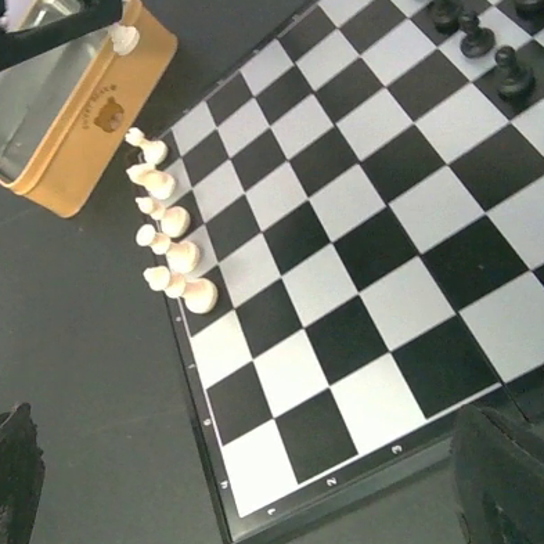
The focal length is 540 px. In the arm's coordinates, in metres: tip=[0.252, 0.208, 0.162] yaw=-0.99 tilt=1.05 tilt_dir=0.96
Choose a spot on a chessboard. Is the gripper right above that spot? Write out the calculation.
Chessboard: pixel (415, 256)
Going straight down, the gripper lands at: (453, 487)
Error right in the image ~ 0.000 m
Error up in the image ~ 0.095 m
Image right, in the arm's axes = (cos(yaw), sin(yaw)) = (cos(-0.99), sin(-0.99)) = (0.549, -0.836)
Image up, in the arm's axes = (-sin(yaw), cos(yaw)) = (0.836, 0.549)
Move = error right * image right + error up * image up = 0.000 * (0.549, -0.836) + 0.095 * (0.836, 0.549) = (0.079, 0.052) m
Target = tip + move = (0.252, 0.208) + (0.079, 0.052) = (0.331, 0.260) m
Length of the move = sqrt(0.079**2 + 0.052**2) = 0.095 m
Lined up (within 0.02 m)? 0.095 >= 0.02, so no
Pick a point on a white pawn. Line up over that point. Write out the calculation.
White pawn: pixel (154, 148)
Going straight down, the gripper lands at: (453, 487)
Error right in the image ~ -0.157 m
Error up in the image ~ 0.220 m
Image right, in the arm's axes = (cos(yaw), sin(yaw)) = (cos(-0.99), sin(-0.99)) = (0.549, -0.836)
Image up, in the arm's axes = (-sin(yaw), cos(yaw)) = (0.836, 0.549)
Move = error right * image right + error up * image up = -0.157 * (0.549, -0.836) + 0.220 * (0.836, 0.549) = (0.098, 0.252) m
Target = tip + move = (0.252, 0.208) + (0.098, 0.252) = (0.350, 0.460) m
Length of the move = sqrt(0.098**2 + 0.252**2) = 0.270 m
Already lined up (within 0.02 m)? 0.270 >= 0.02, so no
